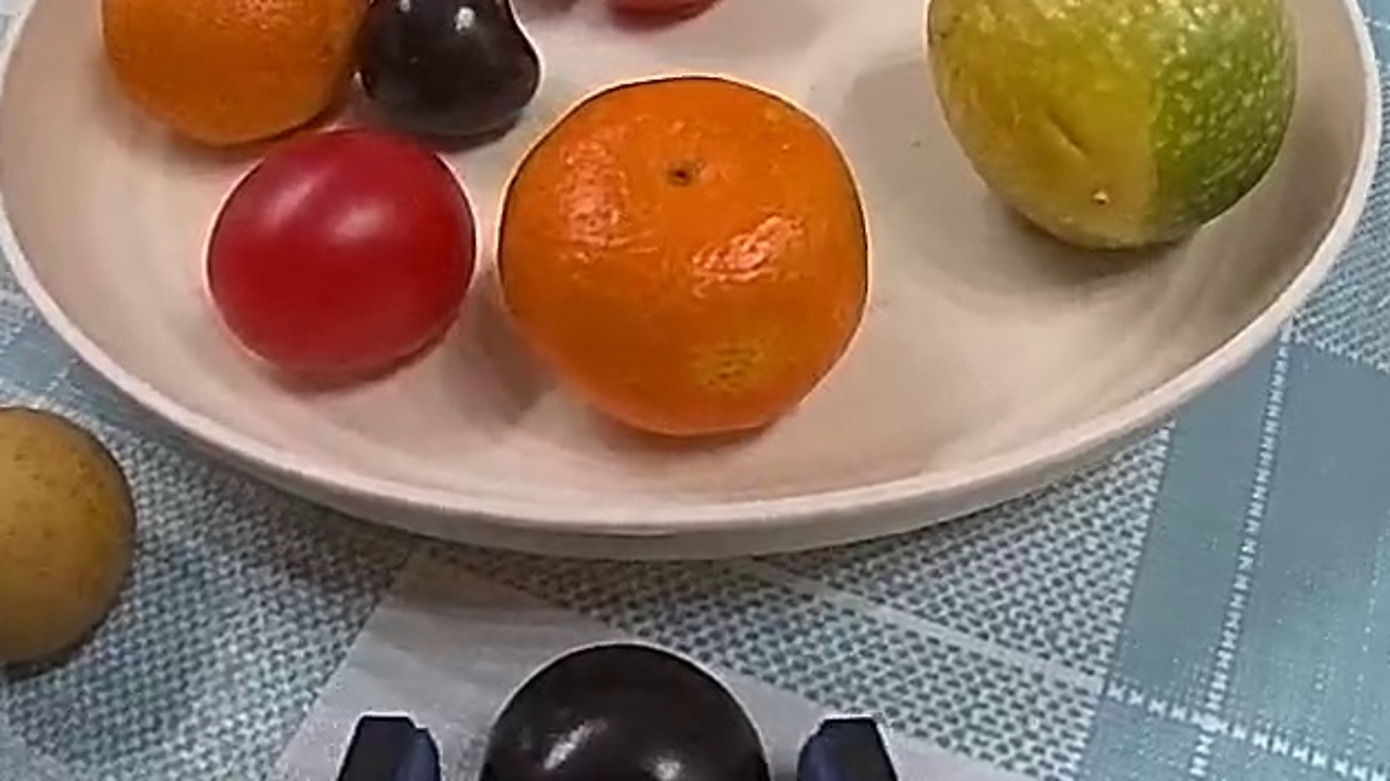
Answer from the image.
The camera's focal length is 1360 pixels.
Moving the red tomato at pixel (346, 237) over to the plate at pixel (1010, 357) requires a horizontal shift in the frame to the right.
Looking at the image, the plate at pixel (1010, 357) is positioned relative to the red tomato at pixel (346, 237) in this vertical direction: down.
